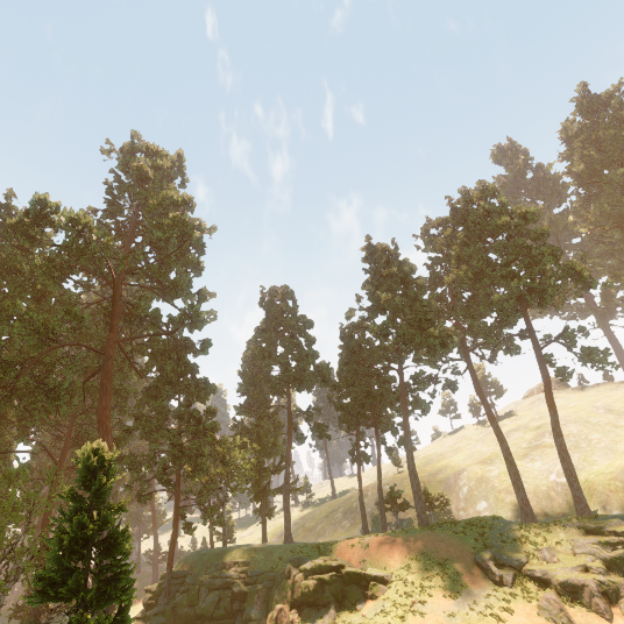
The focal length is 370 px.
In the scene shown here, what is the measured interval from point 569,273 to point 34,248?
5194cm

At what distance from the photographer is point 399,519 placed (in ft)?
152

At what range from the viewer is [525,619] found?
68.7 feet

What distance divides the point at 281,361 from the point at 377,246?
17.9 meters

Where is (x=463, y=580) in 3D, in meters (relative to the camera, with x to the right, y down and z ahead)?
(9.66, 17.28, 23.73)

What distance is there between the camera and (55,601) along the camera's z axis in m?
12.8

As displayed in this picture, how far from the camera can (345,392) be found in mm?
46284

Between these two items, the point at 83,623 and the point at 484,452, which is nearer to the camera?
the point at 83,623

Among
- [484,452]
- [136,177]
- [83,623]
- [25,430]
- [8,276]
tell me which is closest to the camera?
[83,623]

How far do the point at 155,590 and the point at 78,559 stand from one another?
26.8m

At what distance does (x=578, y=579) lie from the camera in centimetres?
2253

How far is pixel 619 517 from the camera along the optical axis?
25509 mm

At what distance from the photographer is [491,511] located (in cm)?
4065

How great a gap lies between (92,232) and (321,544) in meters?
34.4

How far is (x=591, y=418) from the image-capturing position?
50223mm

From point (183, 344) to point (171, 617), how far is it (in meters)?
24.5

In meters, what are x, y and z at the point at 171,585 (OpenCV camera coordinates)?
(-13.27, 25.77, 32.94)

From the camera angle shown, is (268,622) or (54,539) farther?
(268,622)

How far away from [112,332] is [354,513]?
41.1 meters

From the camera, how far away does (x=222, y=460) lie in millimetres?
35310

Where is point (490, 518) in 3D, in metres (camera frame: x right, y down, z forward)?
(13.52, 15.86, 28.63)

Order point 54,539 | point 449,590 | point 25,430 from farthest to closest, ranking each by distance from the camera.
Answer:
point 25,430 > point 449,590 > point 54,539

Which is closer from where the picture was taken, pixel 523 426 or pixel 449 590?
pixel 449 590
